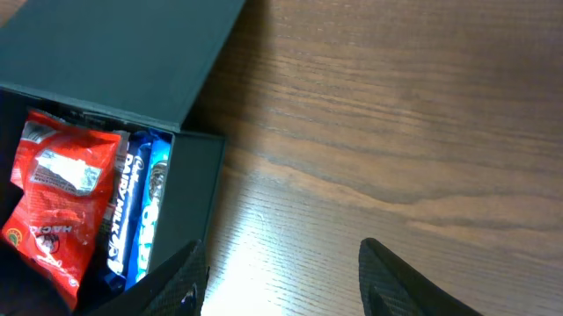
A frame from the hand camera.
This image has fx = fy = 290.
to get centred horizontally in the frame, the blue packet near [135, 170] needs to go right.
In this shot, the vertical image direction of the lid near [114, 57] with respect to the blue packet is up.
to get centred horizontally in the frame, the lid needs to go right.
